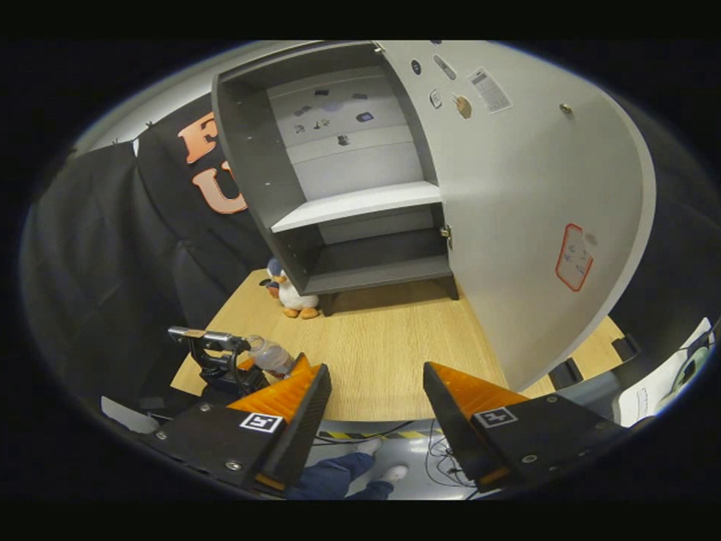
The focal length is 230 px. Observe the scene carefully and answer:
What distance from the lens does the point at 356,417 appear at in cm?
33.9

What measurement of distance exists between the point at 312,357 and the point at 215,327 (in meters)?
0.450

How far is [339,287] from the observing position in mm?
568

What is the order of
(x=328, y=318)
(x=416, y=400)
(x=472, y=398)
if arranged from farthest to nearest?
(x=328, y=318)
(x=416, y=400)
(x=472, y=398)

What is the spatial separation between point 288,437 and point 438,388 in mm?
88

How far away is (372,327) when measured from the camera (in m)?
0.536

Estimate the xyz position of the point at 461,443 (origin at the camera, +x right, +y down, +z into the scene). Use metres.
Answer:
(0.043, 0.083, 0.060)

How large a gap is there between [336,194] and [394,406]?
71.2cm

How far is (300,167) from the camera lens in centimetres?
67.3

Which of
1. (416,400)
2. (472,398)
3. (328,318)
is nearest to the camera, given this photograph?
(472,398)

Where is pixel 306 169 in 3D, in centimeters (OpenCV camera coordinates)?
(-18.3, -39.0, 67.8)

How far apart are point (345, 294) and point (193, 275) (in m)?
0.726

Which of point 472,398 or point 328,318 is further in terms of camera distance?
point 328,318

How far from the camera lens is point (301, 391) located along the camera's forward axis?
4.14 inches

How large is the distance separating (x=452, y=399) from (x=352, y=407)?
1.183 ft

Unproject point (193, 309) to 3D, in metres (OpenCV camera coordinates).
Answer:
(-0.847, 0.199, 0.880)

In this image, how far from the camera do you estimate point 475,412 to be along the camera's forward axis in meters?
0.069

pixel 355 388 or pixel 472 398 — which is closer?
pixel 472 398

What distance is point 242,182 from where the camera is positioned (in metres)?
0.392

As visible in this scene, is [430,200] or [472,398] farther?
[430,200]

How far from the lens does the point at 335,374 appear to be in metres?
0.440

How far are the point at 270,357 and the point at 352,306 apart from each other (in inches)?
13.01

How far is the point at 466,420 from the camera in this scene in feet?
0.214
